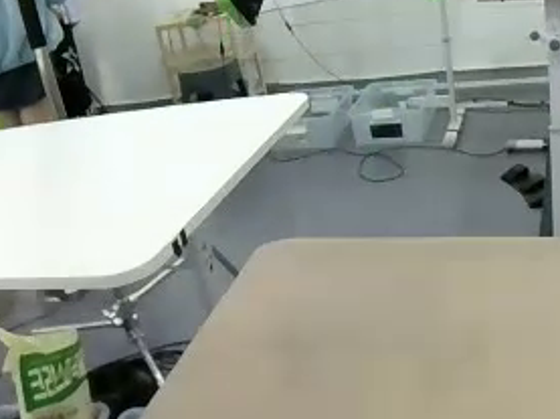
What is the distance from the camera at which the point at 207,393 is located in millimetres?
531

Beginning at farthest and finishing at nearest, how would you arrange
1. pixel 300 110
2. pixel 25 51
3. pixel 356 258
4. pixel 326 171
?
pixel 326 171 → pixel 25 51 → pixel 300 110 → pixel 356 258

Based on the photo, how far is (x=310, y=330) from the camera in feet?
1.903

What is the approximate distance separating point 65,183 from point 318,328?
58.3cm

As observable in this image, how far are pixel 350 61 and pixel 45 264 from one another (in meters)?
3.351

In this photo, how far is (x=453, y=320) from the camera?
21.77 inches

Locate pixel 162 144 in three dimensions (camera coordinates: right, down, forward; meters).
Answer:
(-0.177, -0.099, 1.100)

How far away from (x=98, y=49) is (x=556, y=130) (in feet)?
10.698

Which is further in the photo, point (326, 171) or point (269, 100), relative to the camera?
point (326, 171)

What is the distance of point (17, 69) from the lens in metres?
2.406

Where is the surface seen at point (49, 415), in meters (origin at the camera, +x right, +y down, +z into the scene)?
(-0.524, 0.454, 1.555)

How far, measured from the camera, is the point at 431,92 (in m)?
3.663

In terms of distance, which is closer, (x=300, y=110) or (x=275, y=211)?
(x=300, y=110)

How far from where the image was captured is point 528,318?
0.537m

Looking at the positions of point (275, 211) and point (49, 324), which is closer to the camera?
point (49, 324)

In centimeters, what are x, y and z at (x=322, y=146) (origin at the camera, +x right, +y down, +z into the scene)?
(20.3, -30.4, 353.9)

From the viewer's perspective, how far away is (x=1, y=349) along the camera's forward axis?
2.411 m

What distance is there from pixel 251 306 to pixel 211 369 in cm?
8.9

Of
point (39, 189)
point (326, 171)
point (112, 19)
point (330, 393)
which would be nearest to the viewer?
point (330, 393)

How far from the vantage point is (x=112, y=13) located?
14.403 ft

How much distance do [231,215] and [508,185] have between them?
1145 mm

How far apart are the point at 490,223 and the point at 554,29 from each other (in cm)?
88.1

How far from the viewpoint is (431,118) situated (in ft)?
11.241
